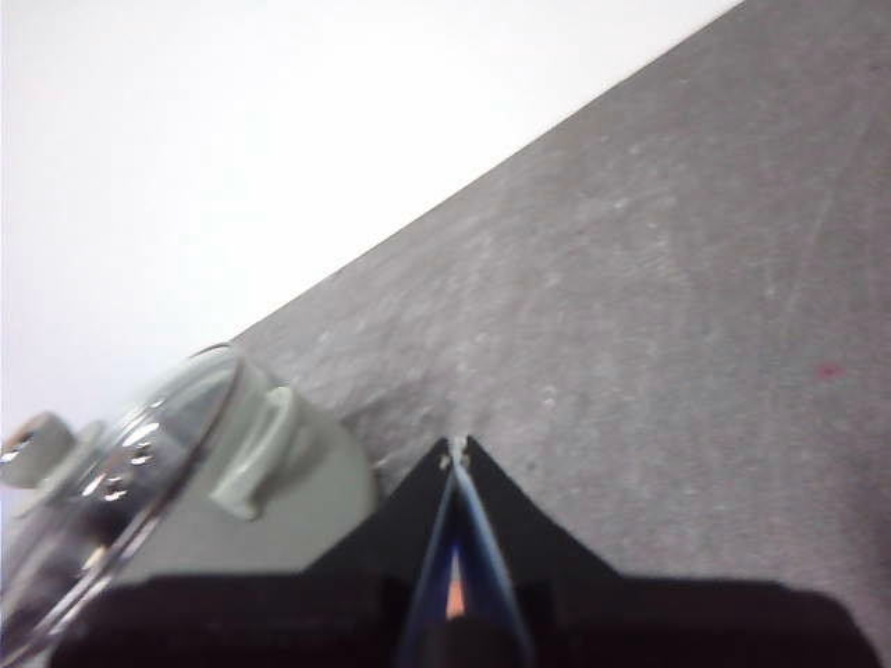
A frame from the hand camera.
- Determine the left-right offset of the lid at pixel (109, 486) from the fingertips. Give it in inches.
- 8.9 inches left
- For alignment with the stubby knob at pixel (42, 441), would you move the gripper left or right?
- left
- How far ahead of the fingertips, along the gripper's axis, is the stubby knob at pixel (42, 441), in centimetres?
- 18.9 centimetres
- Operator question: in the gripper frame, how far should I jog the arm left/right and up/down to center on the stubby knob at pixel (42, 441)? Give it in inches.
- 9.0 inches left, then 4.4 inches down
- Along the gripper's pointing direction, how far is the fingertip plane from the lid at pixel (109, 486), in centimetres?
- 23.4 centimetres
